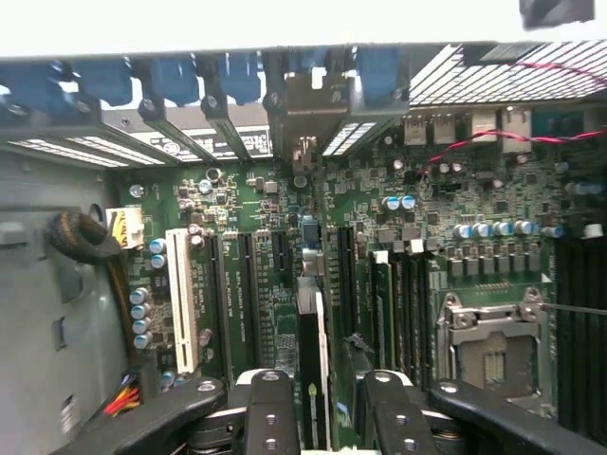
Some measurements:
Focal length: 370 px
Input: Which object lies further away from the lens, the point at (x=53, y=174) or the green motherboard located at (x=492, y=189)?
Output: green motherboard located at (x=492, y=189)
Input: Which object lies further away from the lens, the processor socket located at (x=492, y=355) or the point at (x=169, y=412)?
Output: processor socket located at (x=492, y=355)
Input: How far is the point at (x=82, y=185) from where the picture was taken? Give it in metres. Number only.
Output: 0.199
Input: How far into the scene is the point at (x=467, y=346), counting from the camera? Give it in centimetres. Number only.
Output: 24.2
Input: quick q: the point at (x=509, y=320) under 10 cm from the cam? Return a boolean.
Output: false
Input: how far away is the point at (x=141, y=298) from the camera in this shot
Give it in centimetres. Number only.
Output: 22.4
